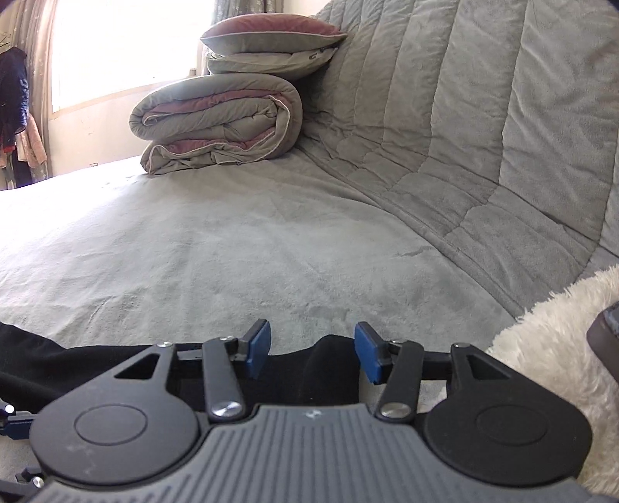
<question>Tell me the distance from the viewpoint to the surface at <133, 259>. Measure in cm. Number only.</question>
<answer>31.5</answer>
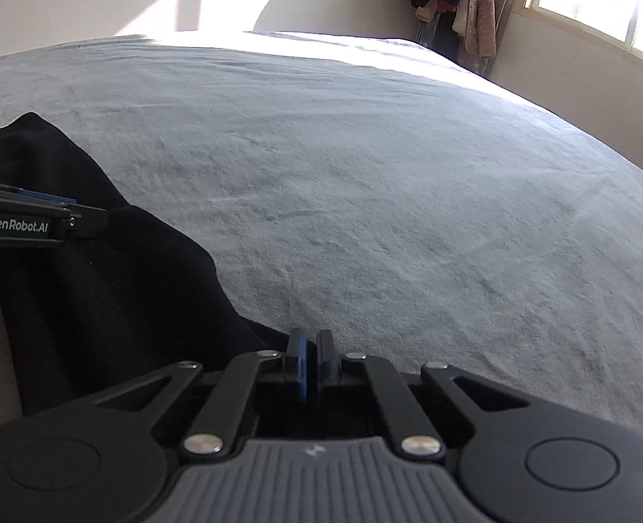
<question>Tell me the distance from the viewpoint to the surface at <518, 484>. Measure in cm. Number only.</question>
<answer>4.4</answer>
